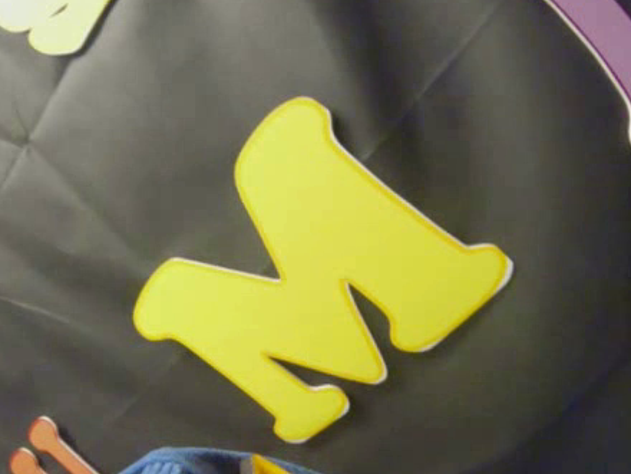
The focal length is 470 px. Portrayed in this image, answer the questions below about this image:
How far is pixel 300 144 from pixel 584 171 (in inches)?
10.99

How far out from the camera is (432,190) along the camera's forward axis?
42.3 cm

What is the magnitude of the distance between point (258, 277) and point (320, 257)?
70mm

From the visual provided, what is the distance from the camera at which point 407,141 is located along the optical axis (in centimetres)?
42.0

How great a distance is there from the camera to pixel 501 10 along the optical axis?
370 mm

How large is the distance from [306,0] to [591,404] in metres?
0.568

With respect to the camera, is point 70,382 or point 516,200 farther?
point 70,382

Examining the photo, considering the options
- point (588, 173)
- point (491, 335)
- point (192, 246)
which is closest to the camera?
point (588, 173)

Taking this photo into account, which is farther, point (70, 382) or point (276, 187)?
point (70, 382)

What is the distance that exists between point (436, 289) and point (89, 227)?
16.22 inches

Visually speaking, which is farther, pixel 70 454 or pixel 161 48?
pixel 70 454

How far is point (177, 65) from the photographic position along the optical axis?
45.5 cm

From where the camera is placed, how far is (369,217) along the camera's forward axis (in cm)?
43.6

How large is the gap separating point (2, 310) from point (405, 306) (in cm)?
60.3

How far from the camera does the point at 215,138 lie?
0.460 meters

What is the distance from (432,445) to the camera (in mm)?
469

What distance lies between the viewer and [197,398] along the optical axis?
529 mm

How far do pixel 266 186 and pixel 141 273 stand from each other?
199mm

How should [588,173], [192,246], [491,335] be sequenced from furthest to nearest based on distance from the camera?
[192,246] → [491,335] → [588,173]

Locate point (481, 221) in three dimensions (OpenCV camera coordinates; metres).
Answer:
(0.158, -0.018, 0.419)

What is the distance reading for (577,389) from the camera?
42.6 cm

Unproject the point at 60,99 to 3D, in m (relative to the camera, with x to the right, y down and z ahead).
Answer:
(-0.310, -0.207, 0.496)

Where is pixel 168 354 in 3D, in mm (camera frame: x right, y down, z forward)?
(-178, 163, 526)
